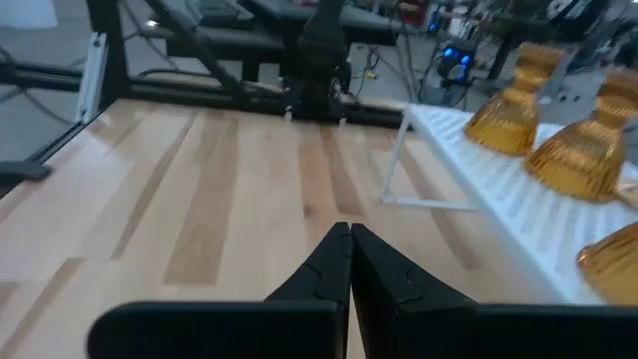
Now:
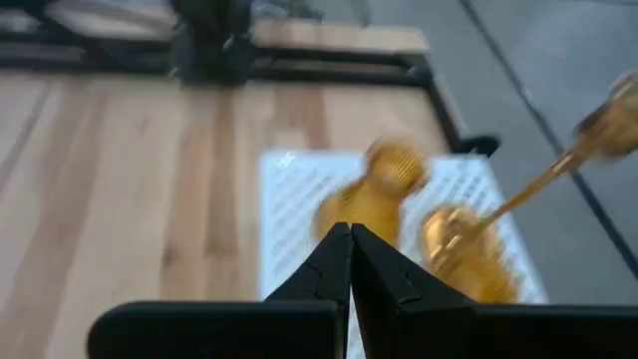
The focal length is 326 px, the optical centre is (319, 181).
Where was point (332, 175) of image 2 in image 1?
[461, 117]
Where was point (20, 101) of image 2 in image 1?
[176, 118]
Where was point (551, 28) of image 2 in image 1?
hidden
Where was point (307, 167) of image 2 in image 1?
[442, 112]
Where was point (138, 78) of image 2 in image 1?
[257, 114]
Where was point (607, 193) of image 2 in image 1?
out of view
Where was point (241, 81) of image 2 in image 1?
[336, 119]
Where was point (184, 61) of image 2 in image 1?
[296, 101]
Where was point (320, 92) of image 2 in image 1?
[397, 132]
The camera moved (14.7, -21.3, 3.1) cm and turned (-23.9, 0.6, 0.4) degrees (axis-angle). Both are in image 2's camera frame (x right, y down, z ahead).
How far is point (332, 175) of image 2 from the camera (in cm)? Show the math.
In image 1: (461, 117)
Lens distortion: small
Corrected for the turn = (461, 117) rotated by (23.9, -0.6, -0.4) degrees = (483, -48)
Shift in y = -48 − 175 = -223 px
Pixels from centre = -48 − 181 = -229 px
Depth = (focal length × move down − pixels from centre × move ahead) ÷ shift = (326 × (-21.3) − (-229) × 3.1) ÷ (-223) = (-6943.8 − (-709.9)) ÷ (-223) = -6233.9 ÷ (-223) = 28.0 cm
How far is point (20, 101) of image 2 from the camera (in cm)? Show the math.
In image 1: (176, 118)
Lens distortion: small
Corrected for the turn = (176, 118) rotated by (23.9, -0.6, -0.4) degrees = (142, -45)
Shift in y = -45 − 101 = -146 px
Pixels from centre = -45 − 181 = -226 px
Depth = (focal length × move down − pixels from centre × move ahead) ÷ shift = (326 × (-21.3) − (-226) × 3.1) ÷ (-146) = (-6943.8 − (-700.6)) ÷ (-146) = -6243.2 ÷ (-146) = 42.8 cm
